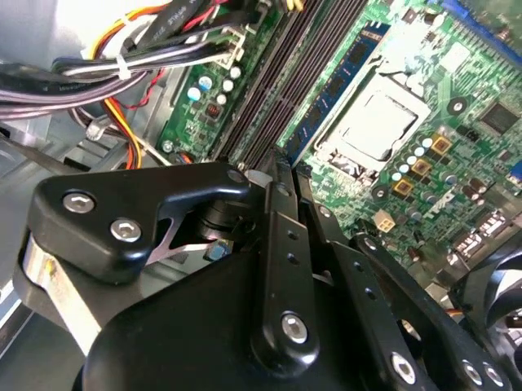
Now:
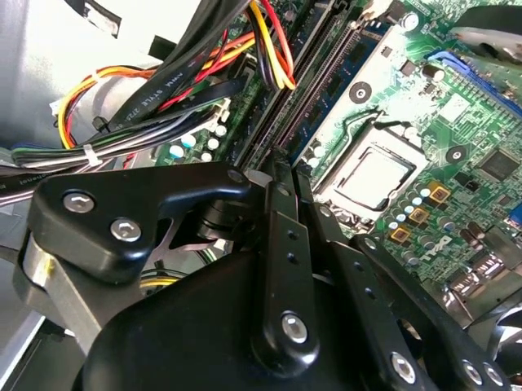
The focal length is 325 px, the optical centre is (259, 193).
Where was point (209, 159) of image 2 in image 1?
[223, 102]
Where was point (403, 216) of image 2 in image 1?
[406, 166]
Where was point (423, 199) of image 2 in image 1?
[426, 151]
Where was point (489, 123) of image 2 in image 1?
[489, 74]
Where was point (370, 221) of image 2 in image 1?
[374, 173]
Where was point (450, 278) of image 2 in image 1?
[453, 238]
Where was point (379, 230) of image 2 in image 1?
[383, 184]
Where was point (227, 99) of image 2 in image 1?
[242, 36]
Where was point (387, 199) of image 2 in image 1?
[390, 150]
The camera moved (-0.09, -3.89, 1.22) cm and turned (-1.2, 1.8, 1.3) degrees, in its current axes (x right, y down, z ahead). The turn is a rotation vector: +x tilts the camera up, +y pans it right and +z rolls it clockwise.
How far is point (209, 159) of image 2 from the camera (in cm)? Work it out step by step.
Same point in image 1: (223, 102)
Lens distortion: small
Without the rotation = (223, 102) rotated by (1.2, -1.8, -1.3) degrees = (210, 95)
Parallax in y = 95 - 159 = -64 px
Pixels from centre = 95 - 193 = -98 px
Depth = (focal length * move down - pixels from centre * move ahead) / parallax = (325 * (-3.89) - (-98) * 1.22) / (-64) = (-1264.25 - (-119.56)) / (-64) = -1144.69 / (-64) = 17.9 cm
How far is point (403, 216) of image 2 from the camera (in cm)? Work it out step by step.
Same point in image 1: (406, 166)
Lens distortion: small
Without the rotation = (406, 166) rotated by (1.2, -1.8, -1.3) degrees = (393, 156)
Parallax in y = 156 - 216 = -60 px
Pixels from centre = 156 - 193 = -37 px
Depth = (focal length * move down - pixels from centre * move ahead) / parallax = (325 * (-3.89) - (-37) * 1.22) / (-60) = (-1264.25 - (-45.14)) / (-60) = -1219.11 / (-60) = 20.3 cm
